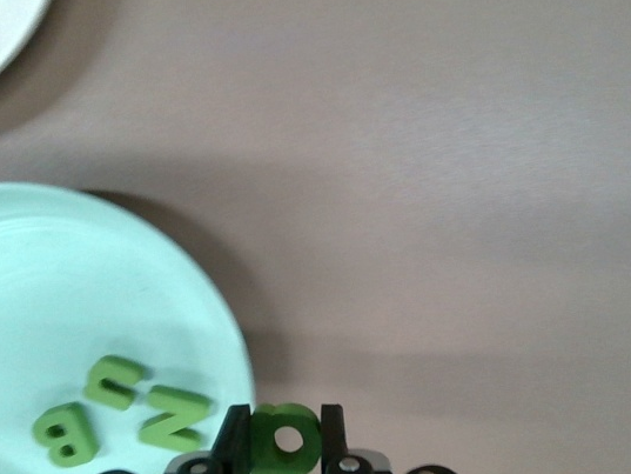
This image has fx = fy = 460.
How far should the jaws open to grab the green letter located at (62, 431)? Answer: About 2.3 centimeters.
